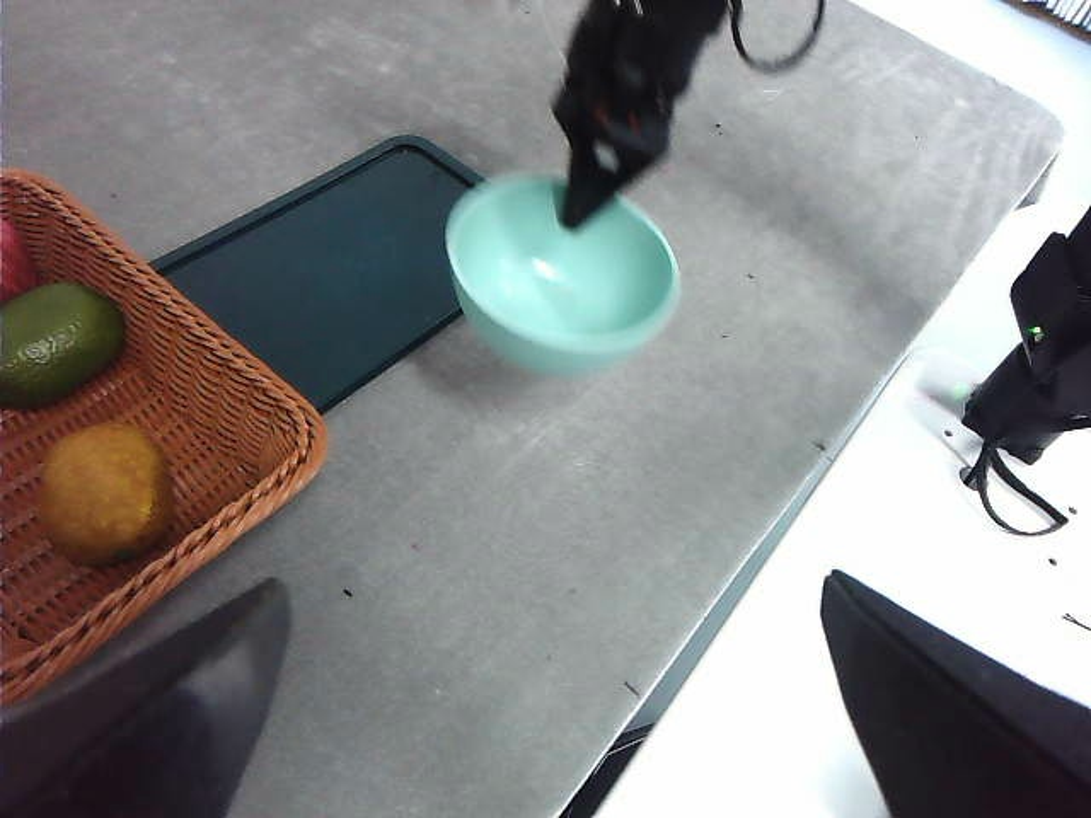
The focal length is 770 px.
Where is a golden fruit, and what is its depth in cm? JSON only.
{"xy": [108, 491], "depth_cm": 36.6}
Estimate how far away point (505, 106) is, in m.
0.69
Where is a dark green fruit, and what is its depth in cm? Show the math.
Location: (55, 341)
Edges: (63, 282), (63, 397)
Span in pixels = 397 - 282 = 115 px
Physical span ≈ 6.3 cm
Depth = focal length · physical span / span in pixels = 770 · 6.3 / 115 = 42.2 cm
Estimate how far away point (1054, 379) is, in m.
0.47
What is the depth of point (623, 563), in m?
0.45
